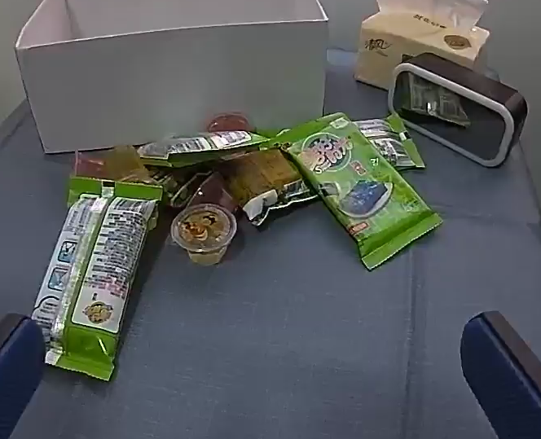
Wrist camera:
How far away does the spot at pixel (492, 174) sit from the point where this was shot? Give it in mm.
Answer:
447
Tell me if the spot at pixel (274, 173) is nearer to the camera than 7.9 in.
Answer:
No
